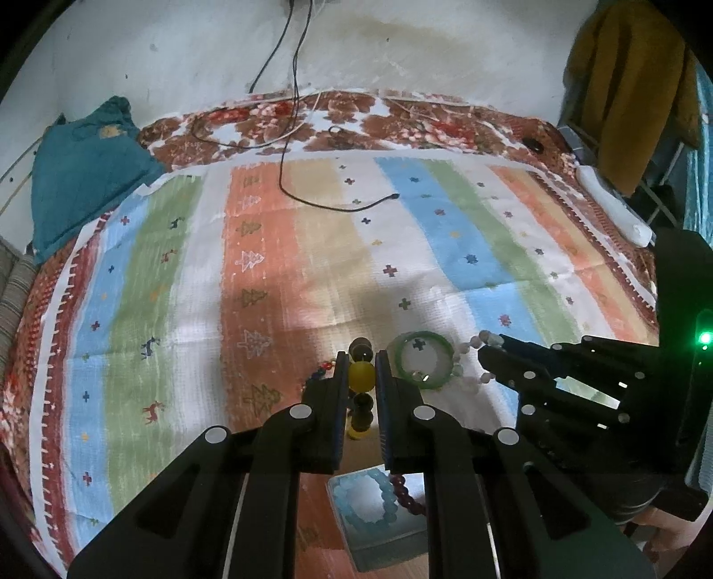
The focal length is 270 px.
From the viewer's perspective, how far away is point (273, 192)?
1.497 feet

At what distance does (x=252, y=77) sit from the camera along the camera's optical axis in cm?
60.2

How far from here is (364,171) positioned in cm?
53.0

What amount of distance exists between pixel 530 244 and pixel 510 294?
0.18m

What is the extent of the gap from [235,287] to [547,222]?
2.196ft

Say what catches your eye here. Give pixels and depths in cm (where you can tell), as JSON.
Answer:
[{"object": "pale blue bracelet", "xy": [365, 496]}, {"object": "light blue box", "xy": [388, 526], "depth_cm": 19.4}]

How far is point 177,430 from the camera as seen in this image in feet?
0.71

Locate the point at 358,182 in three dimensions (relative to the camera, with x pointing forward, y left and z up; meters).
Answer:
(0.502, 0.006, 0.217)

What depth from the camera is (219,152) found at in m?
0.54

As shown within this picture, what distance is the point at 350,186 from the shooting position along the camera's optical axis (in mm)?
489

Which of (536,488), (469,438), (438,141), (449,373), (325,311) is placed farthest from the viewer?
(438,141)

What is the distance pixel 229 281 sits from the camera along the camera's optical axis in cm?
33.7

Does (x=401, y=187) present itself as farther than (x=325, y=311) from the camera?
Yes

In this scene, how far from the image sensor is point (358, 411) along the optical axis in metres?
0.12

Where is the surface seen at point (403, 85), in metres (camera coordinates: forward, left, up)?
(0.735, -0.147, 0.718)

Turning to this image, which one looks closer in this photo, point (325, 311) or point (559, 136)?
point (325, 311)

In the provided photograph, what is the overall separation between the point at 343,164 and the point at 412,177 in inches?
5.93

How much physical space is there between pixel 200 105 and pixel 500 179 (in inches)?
36.94
